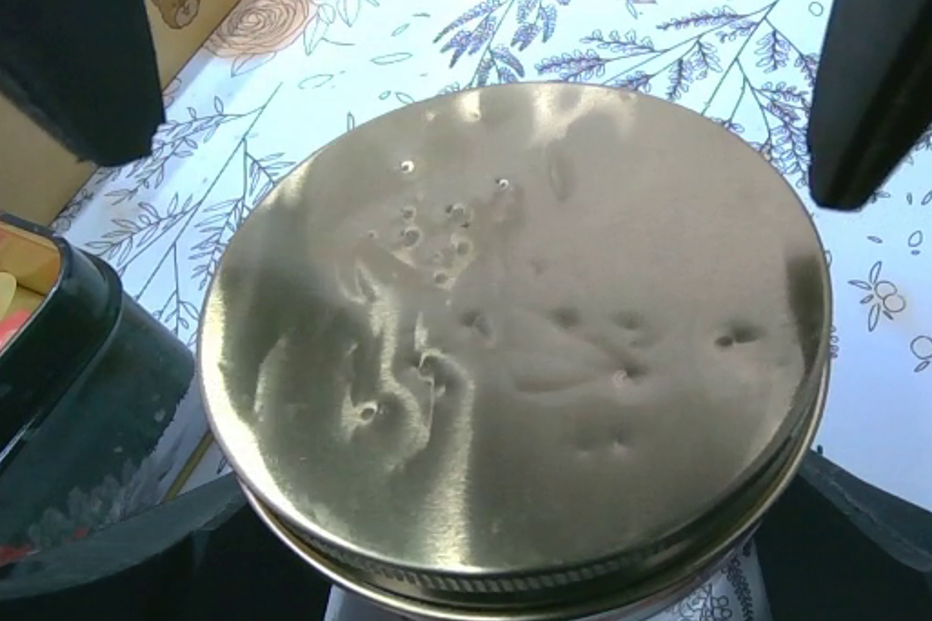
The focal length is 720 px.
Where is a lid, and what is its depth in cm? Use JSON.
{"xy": [515, 340], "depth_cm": 8.7}
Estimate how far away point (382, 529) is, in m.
0.076
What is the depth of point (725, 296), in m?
0.088
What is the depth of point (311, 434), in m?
0.082
